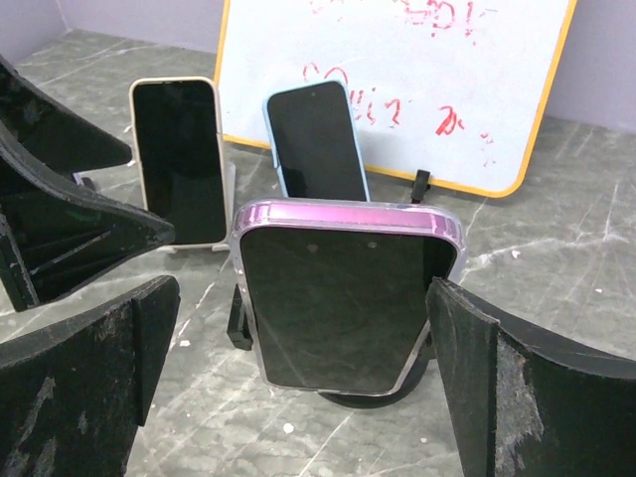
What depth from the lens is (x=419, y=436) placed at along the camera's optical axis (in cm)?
31.0

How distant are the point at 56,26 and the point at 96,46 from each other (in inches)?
4.49

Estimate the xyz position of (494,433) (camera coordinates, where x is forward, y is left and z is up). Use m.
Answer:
(0.095, -0.039, -0.043)

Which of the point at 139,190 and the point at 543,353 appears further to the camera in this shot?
the point at 139,190

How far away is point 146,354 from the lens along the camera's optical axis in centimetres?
12.5

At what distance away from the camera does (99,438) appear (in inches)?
3.89

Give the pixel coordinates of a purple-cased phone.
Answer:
[340,298]

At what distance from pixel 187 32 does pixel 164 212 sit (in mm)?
424

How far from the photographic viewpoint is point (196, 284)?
397mm

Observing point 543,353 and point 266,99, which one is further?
point 266,99

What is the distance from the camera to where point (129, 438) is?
115 millimetres

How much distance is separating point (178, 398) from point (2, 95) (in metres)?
0.23

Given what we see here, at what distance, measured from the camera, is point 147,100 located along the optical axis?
0.36 metres

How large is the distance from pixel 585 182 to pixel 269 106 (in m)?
0.37

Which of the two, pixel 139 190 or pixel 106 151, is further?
pixel 139 190

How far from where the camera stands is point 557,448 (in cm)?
7.0

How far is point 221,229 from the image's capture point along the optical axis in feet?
1.32

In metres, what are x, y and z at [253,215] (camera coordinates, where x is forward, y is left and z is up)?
(0.137, 0.020, 0.007)
